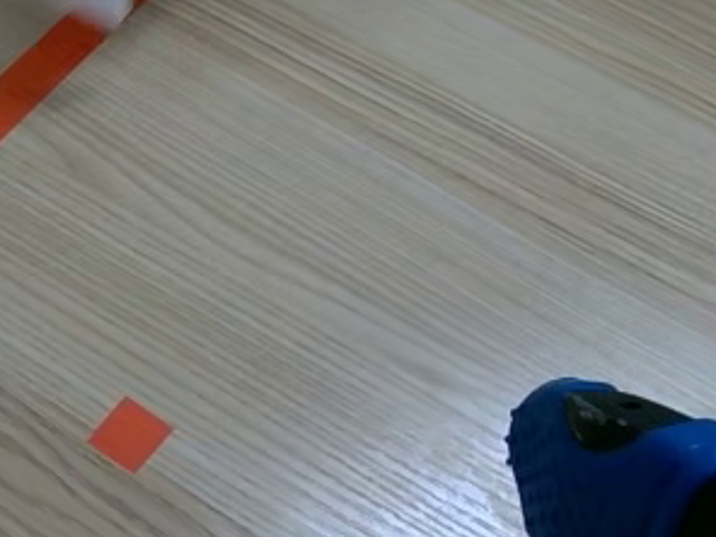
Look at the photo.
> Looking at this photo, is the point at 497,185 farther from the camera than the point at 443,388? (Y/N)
Y
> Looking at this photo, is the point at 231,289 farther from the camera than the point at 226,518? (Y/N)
Y
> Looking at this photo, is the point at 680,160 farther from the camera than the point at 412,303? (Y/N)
Y
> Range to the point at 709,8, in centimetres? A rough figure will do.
Roughly 47cm from the viewpoint.
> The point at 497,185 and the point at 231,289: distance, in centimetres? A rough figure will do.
Looks like 12cm.
